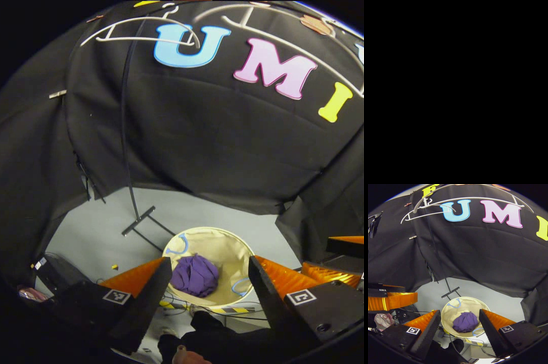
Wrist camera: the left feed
1. Tell me the distance from the viewpoint to the laundry hamper at pixel (236,247).
71.2 cm.
2. how about the spot at (179,234), is it farther than 40 cm from the camera
Yes.
3. Depth reading at the spot at (324,156)?
66.3 cm.
4. Can you measure the floor at pixel (100,237) to the spot at (293,214)?
146.6 cm.
